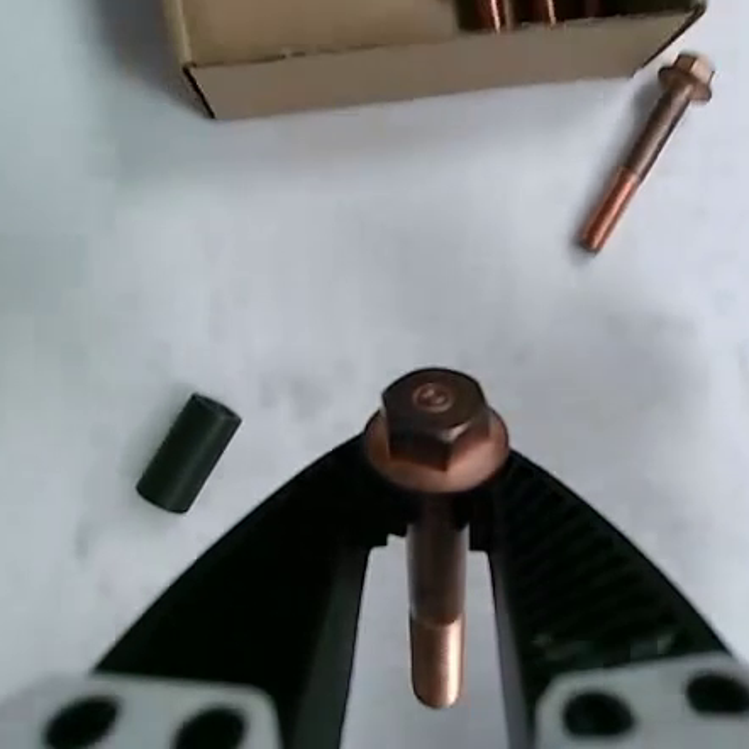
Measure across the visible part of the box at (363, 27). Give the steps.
True span ≈ 14.8 cm
Edge pixels: (170, 27), (687, 27)
Span in pixels = 687 - 170 = 517 px
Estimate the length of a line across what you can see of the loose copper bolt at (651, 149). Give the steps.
True span ≈ 7.2 cm
Edge pixels: (601, 249), (699, 54)
Span in pixels = √((699 - 601)² + (249 - 54)²) = 218 px
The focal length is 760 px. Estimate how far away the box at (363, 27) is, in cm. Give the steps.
Distance from the camera = focal length · true span / span in pixels = 760 · 14.8 / 517 = 21.8 cm
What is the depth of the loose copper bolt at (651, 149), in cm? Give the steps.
Distance from the camera = focal length · true span / span in pixels = 760 · 7.2 / 218 = 25.1 cm
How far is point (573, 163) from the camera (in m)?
0.27
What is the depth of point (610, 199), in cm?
26.6
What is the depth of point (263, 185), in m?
0.26
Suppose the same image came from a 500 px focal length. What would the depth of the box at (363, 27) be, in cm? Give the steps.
Distance from the camera = focal length · true span / span in pixels = 500 · 14.8 / 517 = 14.3 cm
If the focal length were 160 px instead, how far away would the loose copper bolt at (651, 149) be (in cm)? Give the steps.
Distance from the camera = focal length · true span / span in pixels = 160 · 7.2 / 218 = 5.3 cm
